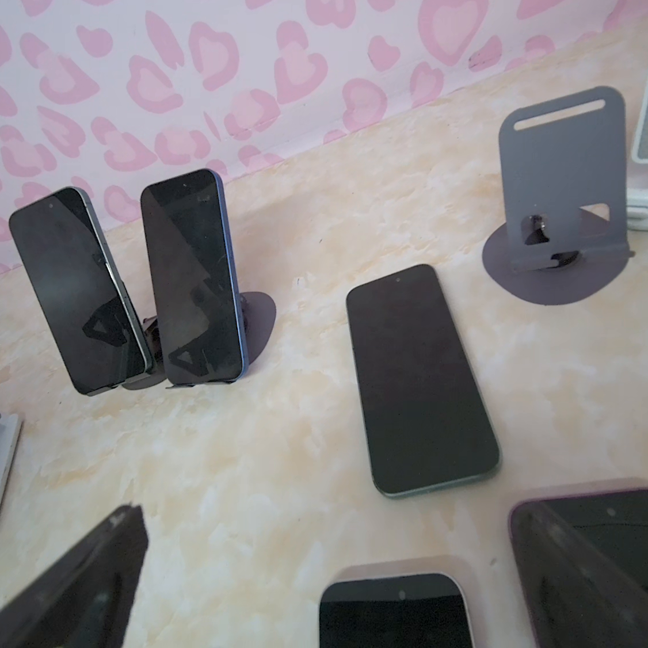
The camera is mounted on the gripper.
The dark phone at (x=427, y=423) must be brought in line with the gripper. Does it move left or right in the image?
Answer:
left
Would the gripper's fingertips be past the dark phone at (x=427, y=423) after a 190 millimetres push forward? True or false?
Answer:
true
